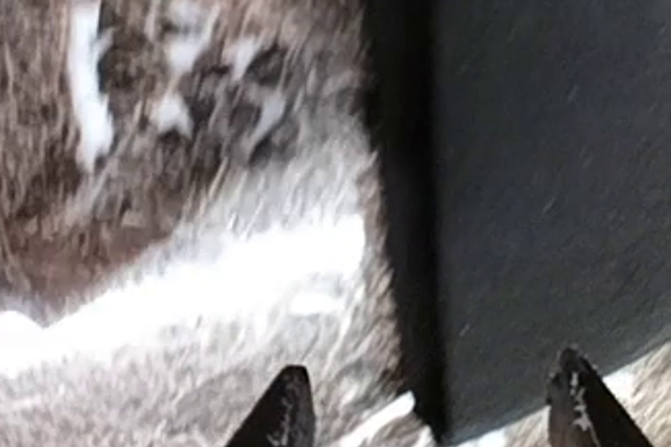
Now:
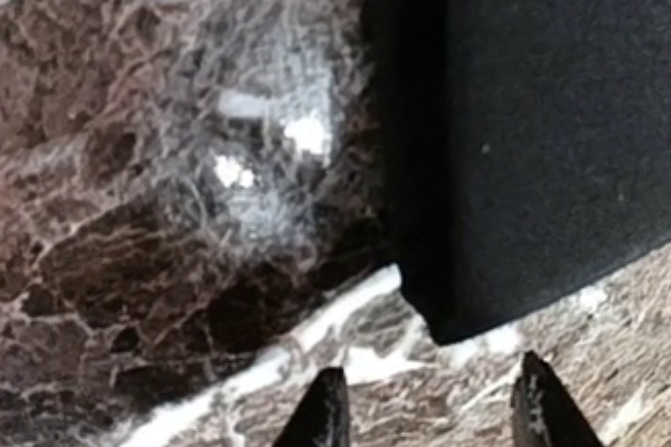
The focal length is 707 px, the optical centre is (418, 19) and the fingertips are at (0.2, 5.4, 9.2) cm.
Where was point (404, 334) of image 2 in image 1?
[418, 439]
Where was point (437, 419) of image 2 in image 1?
out of view
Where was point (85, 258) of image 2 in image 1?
[204, 401]
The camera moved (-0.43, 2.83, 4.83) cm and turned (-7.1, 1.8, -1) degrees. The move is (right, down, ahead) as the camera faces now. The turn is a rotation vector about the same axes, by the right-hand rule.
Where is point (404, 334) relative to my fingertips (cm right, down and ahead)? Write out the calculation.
In image 1: (418, 439)
Lens distortion: noticeable, but triangulation still works here
Without the rotation = (418, 439) rotated by (7.1, -1.8, 1) degrees = (390, 328)
Parallax in x = 390 - 404 = -14 px
Pixels from centre = 390 - 418 = -28 px
Depth = (focal length * move right - pixels from centre * move ahead) / parallax = (707 * (-0.43) - (-28) * 4.83) / (-14) = (-304.01 - (-135.24)) / (-14) = -168.77 / (-14) = 12.1 cm
Right of the camera ~ -0.3 cm
Down from the camera ~ 5.8 cm
From the fingertips = (right, down, depth) - fingertips = (-0.3, 5.8, 12.1) - (0.2, 5.4, 9.2) = (-0.5, 0.4, 2.9) cm
Is that point where the fingertips would close? no
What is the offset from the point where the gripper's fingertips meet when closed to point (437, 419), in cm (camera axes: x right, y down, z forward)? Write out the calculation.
In image 1: out of view, so can't triangulate
Depth by eye ~ 12.6 cm
Right of the camera ~ 0.4 cm
Down from the camera ~ 8.0 cm
From the fingertips = (right, down, depth) - fingertips = (0.4, 8.0, 12.6) - (0.2, 5.4, 9.2) = (0.2, 2.6, 3.4) cm
Is that point where the fingertips would close? no
